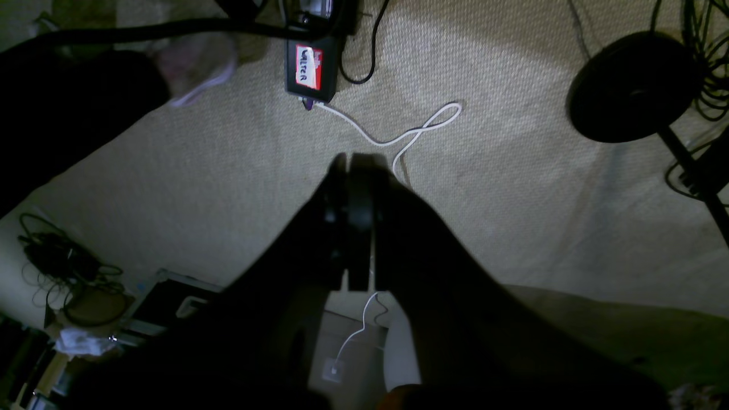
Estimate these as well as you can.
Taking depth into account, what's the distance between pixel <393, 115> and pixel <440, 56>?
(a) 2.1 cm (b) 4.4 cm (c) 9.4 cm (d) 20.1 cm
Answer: c
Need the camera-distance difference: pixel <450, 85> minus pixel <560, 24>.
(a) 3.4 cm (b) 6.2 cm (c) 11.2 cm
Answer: b
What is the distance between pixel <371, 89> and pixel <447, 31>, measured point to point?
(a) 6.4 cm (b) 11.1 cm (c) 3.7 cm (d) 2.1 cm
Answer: b
